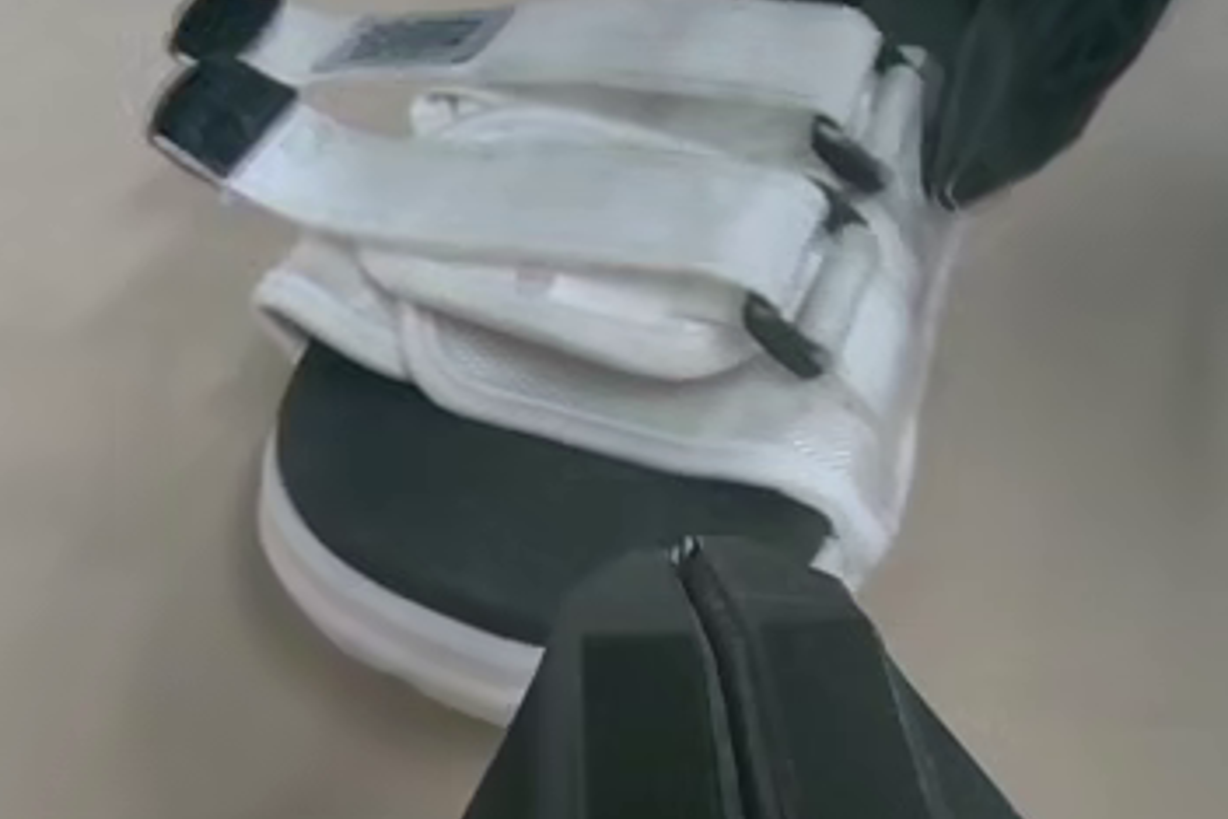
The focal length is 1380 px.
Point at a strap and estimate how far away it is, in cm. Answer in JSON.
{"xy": [778, 54], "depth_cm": 22.0}
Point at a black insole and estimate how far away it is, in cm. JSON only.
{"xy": [474, 519], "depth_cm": 19.1}
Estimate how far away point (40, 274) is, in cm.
29.8
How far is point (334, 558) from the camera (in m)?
0.191
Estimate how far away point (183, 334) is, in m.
0.276
